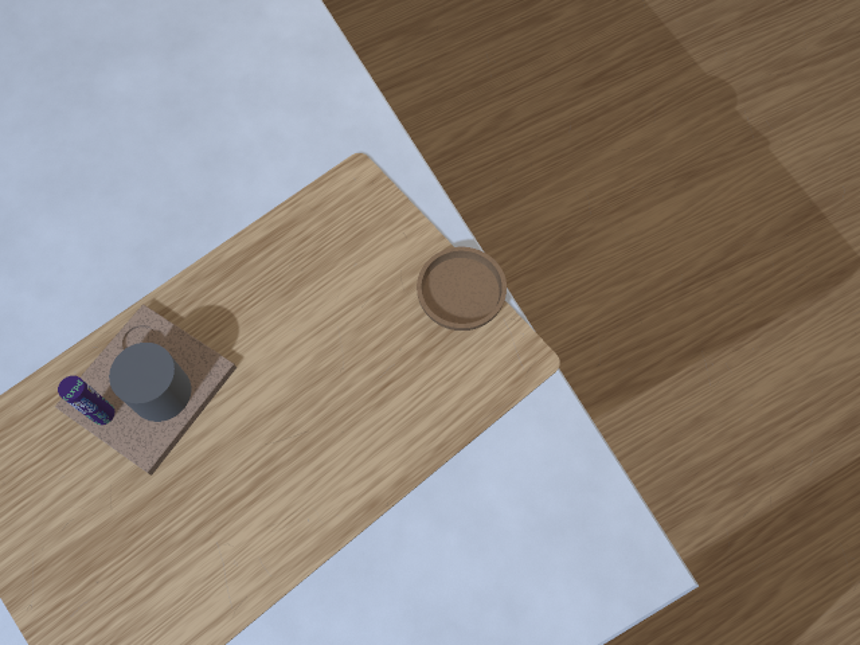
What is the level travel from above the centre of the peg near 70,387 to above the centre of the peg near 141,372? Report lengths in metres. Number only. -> 0.042
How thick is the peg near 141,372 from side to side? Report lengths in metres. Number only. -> 0.043
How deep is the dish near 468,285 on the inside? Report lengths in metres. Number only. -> 0.009
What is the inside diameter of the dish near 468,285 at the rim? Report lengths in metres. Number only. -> 0.060
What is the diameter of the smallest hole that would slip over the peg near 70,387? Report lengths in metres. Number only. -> 0.017
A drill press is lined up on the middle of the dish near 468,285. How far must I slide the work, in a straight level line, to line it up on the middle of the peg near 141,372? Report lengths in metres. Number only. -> 0.229
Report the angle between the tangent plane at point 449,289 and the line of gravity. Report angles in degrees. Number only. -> 90
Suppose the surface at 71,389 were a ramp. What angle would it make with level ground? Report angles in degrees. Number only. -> 1
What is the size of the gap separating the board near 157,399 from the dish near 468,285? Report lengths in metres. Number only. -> 0.141
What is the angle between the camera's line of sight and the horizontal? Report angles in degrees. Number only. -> 67
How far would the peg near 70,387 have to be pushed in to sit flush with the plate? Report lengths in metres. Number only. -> 0.057
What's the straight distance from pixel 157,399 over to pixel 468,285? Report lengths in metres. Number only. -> 0.237
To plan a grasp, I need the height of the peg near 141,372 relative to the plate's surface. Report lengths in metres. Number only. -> 0.043
